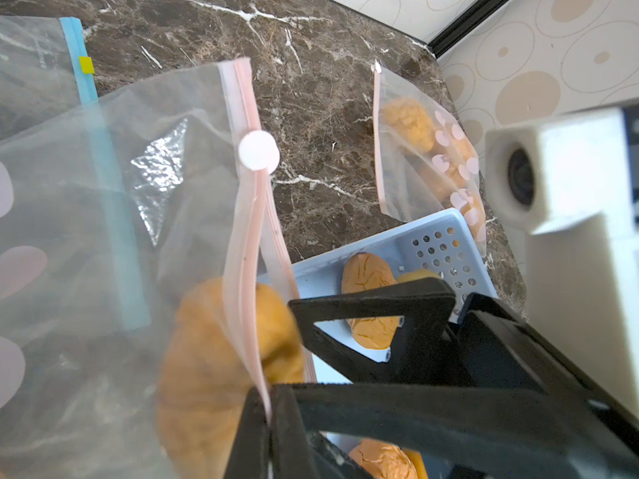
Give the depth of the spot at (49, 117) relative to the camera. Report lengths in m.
About 0.208 m.
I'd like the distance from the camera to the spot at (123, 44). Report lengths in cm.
About 26.6 cm.
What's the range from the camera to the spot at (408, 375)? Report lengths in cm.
About 16.4 cm.
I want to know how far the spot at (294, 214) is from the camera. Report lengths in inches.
About 13.8 in.
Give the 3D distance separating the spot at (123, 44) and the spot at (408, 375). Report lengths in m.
About 0.345 m.
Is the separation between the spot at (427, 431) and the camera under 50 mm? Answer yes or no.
No.
